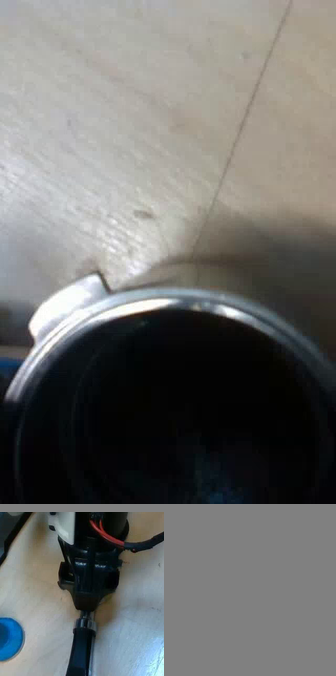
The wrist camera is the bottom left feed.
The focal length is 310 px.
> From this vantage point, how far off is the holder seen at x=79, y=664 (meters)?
0.326
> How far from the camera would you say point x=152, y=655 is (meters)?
0.340
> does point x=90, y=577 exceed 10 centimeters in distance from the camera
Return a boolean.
true
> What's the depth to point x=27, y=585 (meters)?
0.402
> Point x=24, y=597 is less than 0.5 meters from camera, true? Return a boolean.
true
